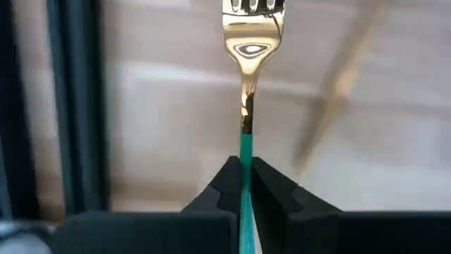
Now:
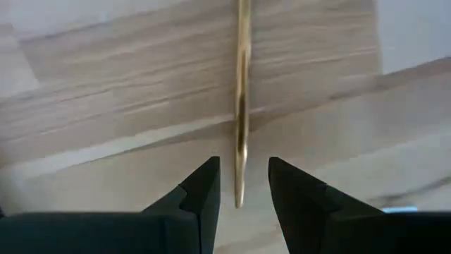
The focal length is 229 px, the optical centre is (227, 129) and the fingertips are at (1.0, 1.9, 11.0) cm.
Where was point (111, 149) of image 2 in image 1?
[201, 79]
